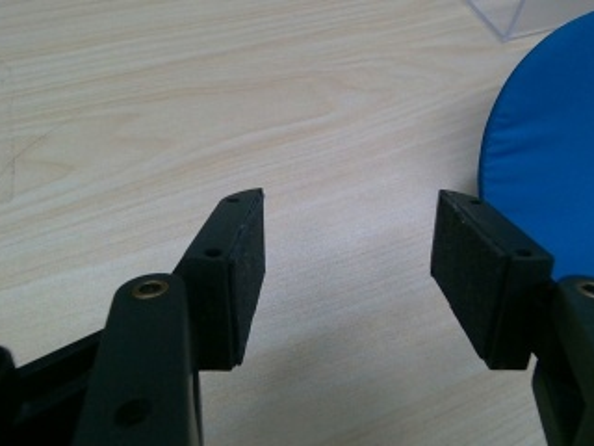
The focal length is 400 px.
Q1. From where this photo was taken, how far away is the spot at (223, 381), in meters? Format: JSON
A1. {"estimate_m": 0.129}

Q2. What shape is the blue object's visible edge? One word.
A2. Curved

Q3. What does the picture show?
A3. A black two-fingered gripper is open above a light wood-grain surface, with a rounded blue object at the right and part of a clear object at the top right.

